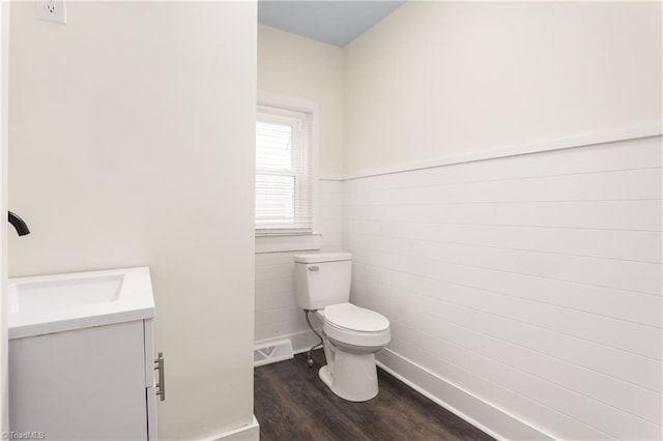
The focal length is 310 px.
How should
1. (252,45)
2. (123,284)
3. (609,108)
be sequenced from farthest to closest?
(252,45) → (609,108) → (123,284)

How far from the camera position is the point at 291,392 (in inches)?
75.8

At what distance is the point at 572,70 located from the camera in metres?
1.29

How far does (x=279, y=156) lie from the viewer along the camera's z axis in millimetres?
2484

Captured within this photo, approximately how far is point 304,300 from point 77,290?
1.41m

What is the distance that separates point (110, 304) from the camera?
0.76 metres

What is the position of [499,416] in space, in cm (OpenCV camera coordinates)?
(82, 96, 153)

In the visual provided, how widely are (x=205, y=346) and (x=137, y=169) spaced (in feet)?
2.62

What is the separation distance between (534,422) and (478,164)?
1238 millimetres

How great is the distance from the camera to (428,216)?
192 centimetres

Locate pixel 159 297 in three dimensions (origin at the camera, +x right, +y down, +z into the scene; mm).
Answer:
(-709, 317, 1290)

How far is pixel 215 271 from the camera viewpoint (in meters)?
1.40

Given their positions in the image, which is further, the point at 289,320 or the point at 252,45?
the point at 289,320

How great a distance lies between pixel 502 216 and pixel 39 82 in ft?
6.43

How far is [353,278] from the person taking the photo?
2547 mm

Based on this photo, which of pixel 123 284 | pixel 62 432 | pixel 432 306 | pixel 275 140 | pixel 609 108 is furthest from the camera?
pixel 275 140

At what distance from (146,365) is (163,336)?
2.03 ft

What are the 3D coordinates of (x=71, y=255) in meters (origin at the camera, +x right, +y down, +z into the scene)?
(-0.96, 0.13, 1.16)

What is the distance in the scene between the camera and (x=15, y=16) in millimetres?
1061

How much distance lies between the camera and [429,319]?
1909 millimetres

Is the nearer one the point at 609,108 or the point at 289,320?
the point at 609,108

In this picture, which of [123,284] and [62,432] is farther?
[123,284]

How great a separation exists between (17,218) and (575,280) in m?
1.93
